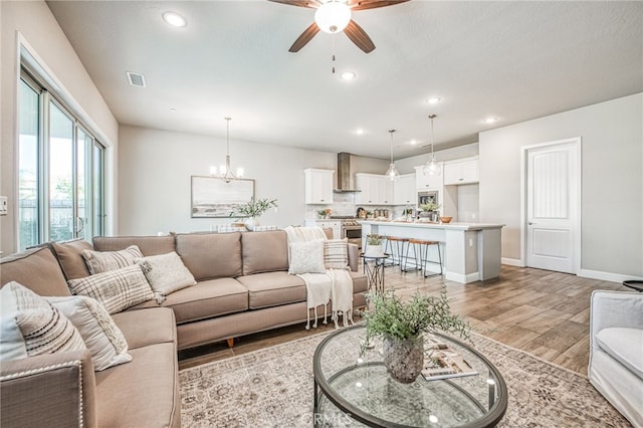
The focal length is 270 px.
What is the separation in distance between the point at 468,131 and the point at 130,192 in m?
6.93

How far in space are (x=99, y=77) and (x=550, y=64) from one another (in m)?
5.32

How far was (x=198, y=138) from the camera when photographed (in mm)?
5938

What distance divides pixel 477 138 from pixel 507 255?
267 cm

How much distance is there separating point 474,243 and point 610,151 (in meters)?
2.45

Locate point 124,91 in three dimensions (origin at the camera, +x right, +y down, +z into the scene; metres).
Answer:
(-2.74, -1.69, 3.77)

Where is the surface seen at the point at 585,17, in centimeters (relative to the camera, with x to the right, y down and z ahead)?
(226, -168, 233)

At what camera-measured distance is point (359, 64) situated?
121 inches

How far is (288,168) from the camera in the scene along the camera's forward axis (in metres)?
7.04

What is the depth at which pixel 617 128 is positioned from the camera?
4.11 metres

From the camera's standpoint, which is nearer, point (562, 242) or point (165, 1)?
point (165, 1)

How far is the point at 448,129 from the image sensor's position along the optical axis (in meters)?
5.54

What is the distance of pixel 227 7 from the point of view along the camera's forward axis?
2.21 m

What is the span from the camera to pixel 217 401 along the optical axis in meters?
1.64

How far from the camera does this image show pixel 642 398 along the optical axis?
4.47 feet

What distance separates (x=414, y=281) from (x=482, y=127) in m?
3.47

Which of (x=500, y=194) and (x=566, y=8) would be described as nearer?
(x=566, y=8)

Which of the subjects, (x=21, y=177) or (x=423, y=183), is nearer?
(x=21, y=177)

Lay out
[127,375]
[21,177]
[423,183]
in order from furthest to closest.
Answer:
[423,183], [21,177], [127,375]

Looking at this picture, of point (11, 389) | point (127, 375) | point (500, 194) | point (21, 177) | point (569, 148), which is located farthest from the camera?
point (500, 194)

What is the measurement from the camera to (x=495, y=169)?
5582 millimetres

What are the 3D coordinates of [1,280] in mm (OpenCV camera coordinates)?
(-1295, 270, 1100)

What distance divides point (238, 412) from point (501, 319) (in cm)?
266
